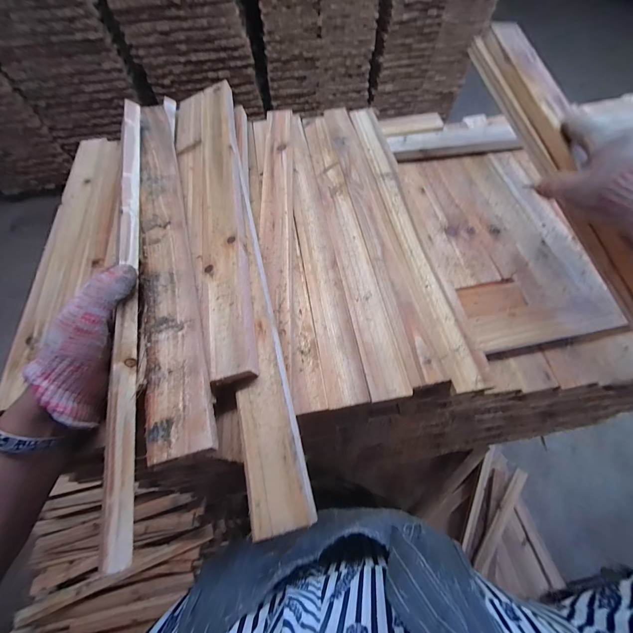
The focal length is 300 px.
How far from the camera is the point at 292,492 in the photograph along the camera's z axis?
202 mm

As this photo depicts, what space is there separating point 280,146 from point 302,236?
171 mm

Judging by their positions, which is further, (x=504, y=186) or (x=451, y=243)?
(x=504, y=186)

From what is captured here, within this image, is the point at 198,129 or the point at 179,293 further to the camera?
the point at 198,129

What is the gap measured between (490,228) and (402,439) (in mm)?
340

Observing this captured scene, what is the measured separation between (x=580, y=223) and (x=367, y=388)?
0.296m

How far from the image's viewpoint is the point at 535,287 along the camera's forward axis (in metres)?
0.382

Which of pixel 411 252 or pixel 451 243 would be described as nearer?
pixel 411 252

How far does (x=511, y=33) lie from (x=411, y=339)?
439mm

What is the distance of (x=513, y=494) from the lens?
3.919ft

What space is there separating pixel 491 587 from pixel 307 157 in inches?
21.09

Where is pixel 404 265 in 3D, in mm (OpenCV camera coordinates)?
(108, -62, 365)

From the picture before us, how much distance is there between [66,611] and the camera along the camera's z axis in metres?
0.978

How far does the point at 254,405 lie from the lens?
238mm

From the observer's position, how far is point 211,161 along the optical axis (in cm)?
38.7

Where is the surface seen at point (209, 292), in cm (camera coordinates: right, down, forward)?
(-10.2, -2.2, 28.3)

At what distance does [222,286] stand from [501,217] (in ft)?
1.360

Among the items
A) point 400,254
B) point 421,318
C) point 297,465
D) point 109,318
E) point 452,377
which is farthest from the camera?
point 400,254

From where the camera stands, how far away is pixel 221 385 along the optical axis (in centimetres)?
24.3

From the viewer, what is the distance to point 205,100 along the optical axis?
0.472 metres

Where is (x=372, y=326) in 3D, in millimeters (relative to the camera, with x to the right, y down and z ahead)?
(62, 11, 330)

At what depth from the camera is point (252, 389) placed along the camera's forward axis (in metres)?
0.246

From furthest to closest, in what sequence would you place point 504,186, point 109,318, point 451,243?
point 504,186 > point 451,243 > point 109,318
